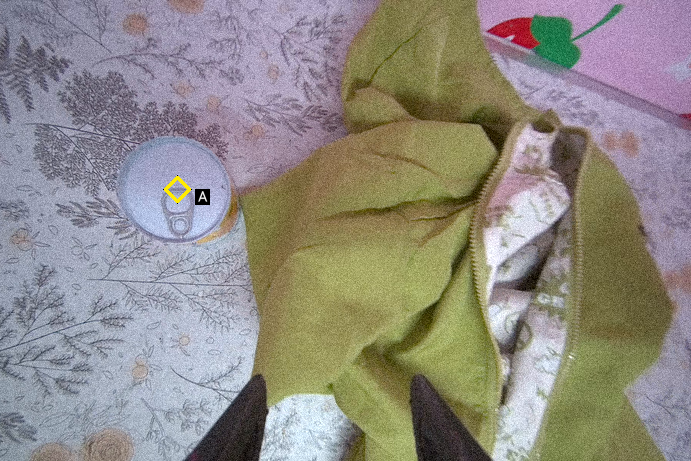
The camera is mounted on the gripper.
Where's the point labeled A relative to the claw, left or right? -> left
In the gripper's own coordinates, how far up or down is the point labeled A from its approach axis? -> 3.5 cm up
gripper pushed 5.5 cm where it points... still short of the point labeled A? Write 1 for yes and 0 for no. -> 1
